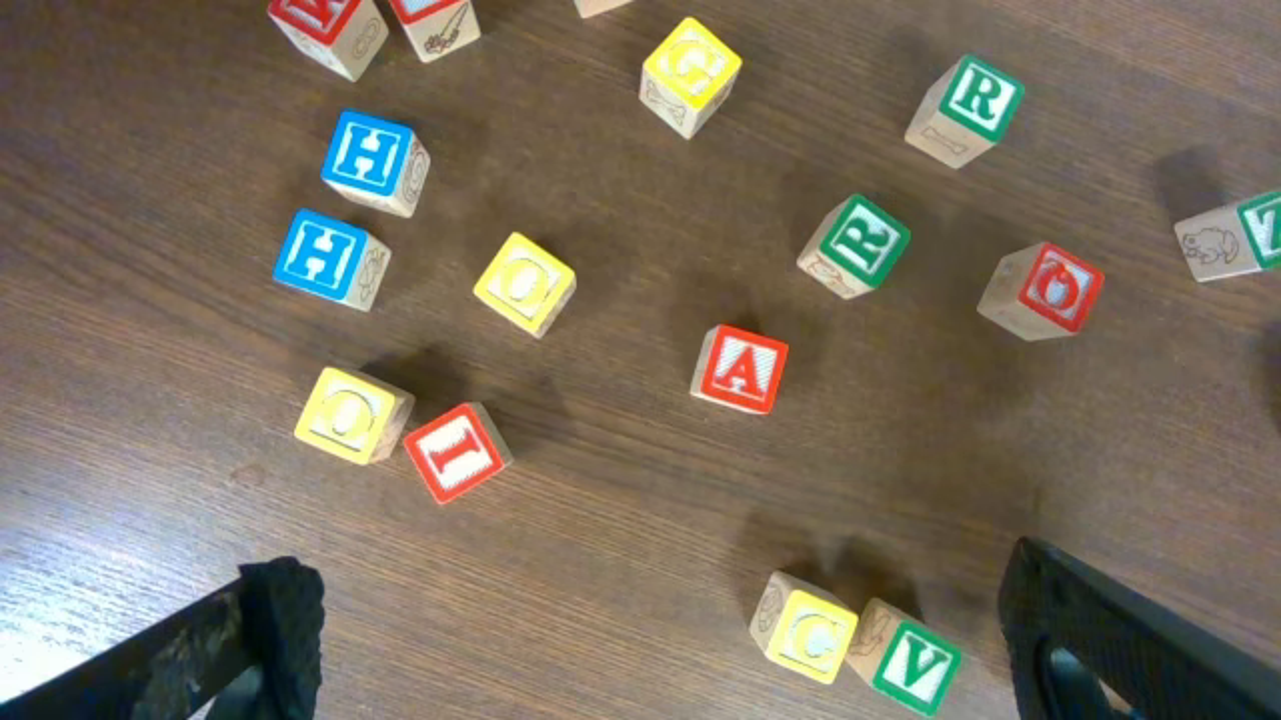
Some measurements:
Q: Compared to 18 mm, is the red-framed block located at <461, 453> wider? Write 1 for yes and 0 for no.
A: 1
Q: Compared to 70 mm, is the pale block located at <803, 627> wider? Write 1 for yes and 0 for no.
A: 0
